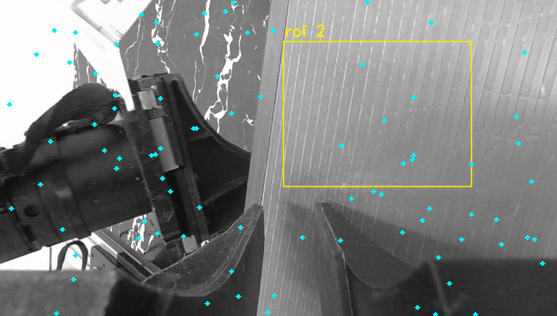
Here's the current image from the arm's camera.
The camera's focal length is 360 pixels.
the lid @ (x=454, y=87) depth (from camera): 11 cm.
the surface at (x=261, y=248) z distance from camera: 13 cm.
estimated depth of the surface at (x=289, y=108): 16 cm.
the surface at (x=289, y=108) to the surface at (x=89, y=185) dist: 11 cm.
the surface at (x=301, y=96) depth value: 16 cm.
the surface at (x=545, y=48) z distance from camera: 10 cm.
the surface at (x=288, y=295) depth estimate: 17 cm.
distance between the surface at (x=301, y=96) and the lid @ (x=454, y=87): 6 cm.
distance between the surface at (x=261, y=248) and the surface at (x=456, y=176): 7 cm.
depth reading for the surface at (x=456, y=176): 11 cm.
